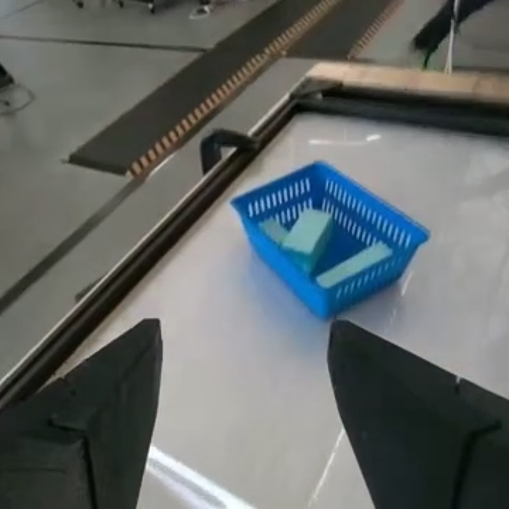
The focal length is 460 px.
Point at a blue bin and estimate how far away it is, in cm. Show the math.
Pixel: (328, 236)
Opposite edges: (280, 177), (384, 286)
Apparent size = √((384 − 280)² + (286 − 177)²) = 151 px
Actual size ≈ 15.4 cm
Depth = focal length × actual size / apparent size = 460 × 15.4 / 151 = 46.9 cm
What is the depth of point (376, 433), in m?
0.082
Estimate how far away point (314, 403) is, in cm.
35.4
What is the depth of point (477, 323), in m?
0.381
